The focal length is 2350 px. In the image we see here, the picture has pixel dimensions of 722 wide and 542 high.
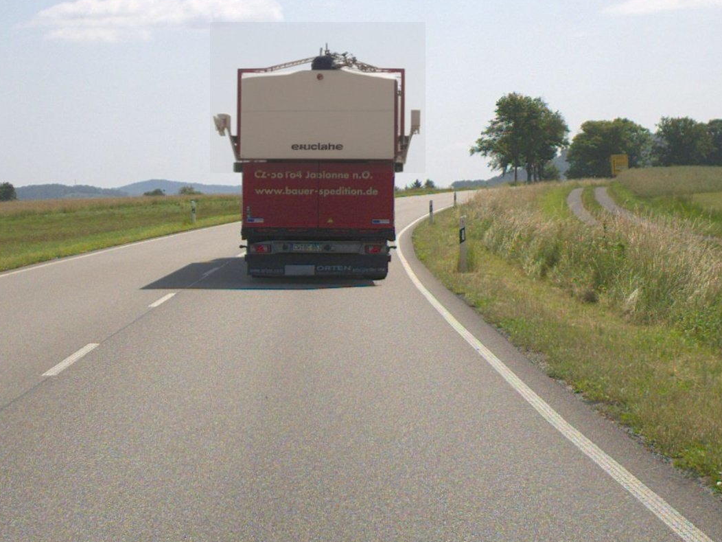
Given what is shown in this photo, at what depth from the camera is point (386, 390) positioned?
18.1m

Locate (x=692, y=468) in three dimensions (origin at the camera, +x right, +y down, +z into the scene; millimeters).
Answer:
(1862, 1107, 13330)

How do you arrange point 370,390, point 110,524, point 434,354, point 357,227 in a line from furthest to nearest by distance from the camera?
point 357,227, point 434,354, point 370,390, point 110,524

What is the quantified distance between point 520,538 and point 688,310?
16944 mm

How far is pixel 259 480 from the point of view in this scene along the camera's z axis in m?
12.3

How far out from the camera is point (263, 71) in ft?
126

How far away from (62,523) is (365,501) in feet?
5.52

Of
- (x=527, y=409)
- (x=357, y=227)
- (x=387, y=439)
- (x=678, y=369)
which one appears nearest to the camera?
(x=387, y=439)

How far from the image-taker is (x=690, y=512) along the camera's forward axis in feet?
37.3

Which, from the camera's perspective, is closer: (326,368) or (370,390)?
(370,390)

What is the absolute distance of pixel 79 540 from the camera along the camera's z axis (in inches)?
403

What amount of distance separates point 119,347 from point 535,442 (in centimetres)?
884

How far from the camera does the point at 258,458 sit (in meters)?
13.4

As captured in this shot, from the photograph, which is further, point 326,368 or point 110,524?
point 326,368

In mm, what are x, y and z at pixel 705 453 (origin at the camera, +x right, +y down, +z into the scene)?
(2031, 1064, 13971)

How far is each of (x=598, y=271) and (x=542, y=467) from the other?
2342 cm

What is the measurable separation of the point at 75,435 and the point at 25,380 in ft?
14.4

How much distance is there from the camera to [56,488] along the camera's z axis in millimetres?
12076

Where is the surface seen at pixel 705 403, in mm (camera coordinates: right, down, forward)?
(2430, 927, 16663)

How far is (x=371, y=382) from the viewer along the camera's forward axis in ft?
61.9

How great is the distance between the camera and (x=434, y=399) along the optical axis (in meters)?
17.5

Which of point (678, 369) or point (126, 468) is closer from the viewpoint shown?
point (126, 468)

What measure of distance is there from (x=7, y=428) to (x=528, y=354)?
8.24 m
